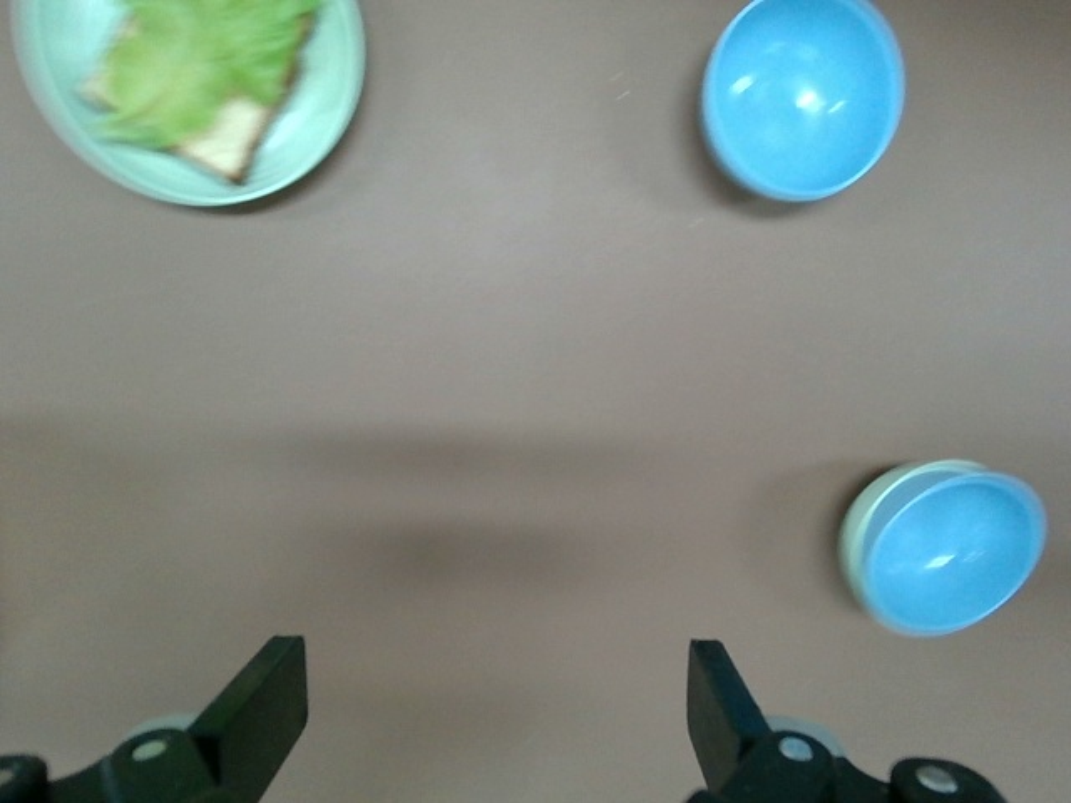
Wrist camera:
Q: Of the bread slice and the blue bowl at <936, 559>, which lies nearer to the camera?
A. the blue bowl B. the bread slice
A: B
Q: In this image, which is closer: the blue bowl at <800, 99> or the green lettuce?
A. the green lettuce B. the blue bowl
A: A
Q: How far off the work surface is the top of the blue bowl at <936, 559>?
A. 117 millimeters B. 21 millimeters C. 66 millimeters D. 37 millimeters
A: C
